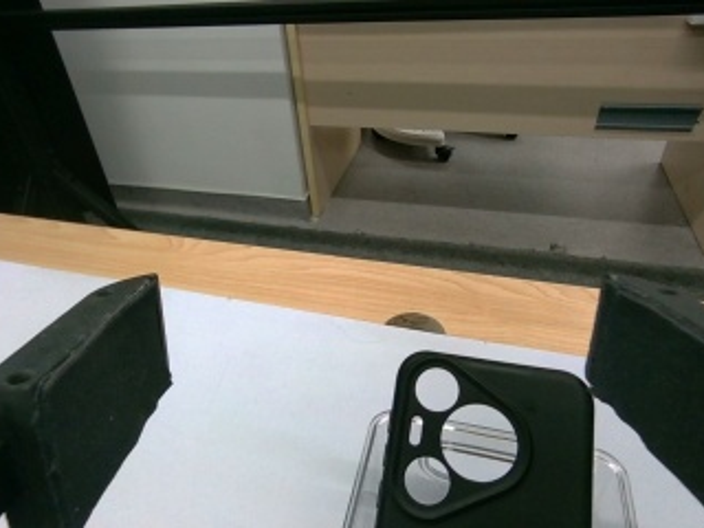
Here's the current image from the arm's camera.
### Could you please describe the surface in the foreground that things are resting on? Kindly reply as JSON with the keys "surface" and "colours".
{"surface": "a table or desk top with a white area and a wood-look strip along its far edge", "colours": ["white", "light brown"]}

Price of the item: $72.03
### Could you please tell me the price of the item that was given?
The price given is $72.03.

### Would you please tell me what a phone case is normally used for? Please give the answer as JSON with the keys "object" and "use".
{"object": "phone case", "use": "protecting a phone from scratches and knocks"}

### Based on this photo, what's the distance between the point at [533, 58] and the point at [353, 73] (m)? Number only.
0.5

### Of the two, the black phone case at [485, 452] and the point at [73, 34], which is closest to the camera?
black phone case at [485, 452]

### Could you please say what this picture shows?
The picture shows a black phone case with camera cutouts and a clear plastic item on a white surface between two dark gripper fingers, with a wood-look edge and office-style furniture behind.

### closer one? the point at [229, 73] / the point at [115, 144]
point at [229, 73]

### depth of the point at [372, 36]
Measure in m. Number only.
1.2

